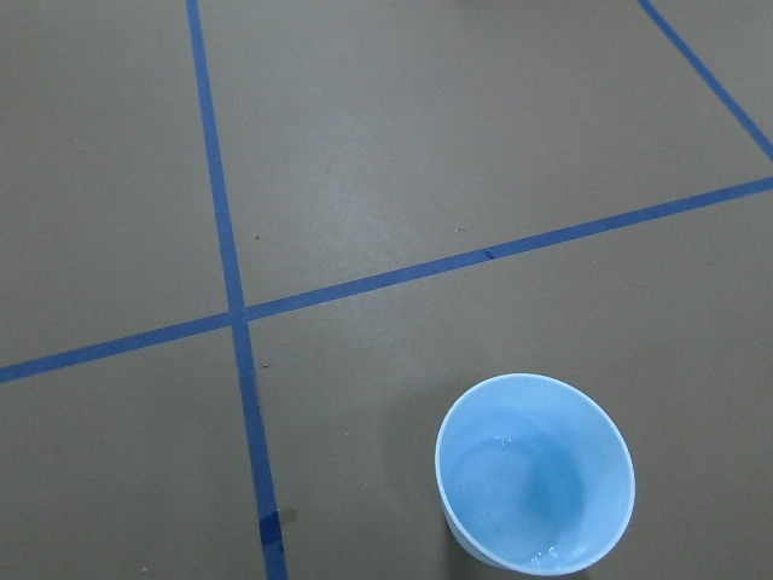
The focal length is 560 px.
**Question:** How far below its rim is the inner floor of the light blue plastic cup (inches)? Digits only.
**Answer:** 2.9

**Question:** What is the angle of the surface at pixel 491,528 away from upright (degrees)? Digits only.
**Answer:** 89

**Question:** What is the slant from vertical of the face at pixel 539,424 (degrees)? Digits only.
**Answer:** 11

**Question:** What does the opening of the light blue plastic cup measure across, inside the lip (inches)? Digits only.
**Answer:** 2.8

